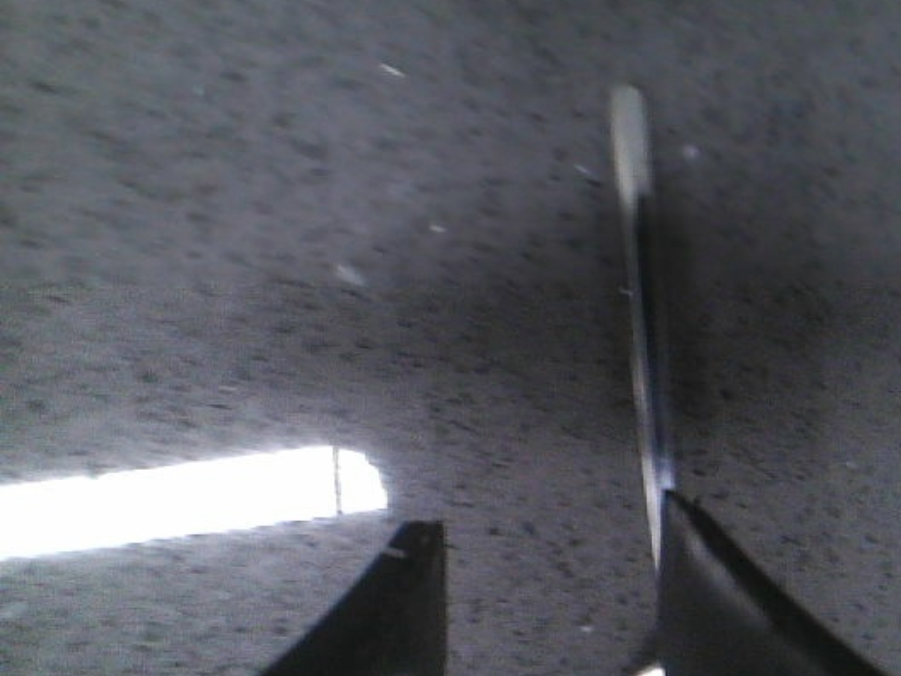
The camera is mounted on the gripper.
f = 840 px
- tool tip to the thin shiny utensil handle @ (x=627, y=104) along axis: 11.6 cm
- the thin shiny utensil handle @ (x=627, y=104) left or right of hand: right
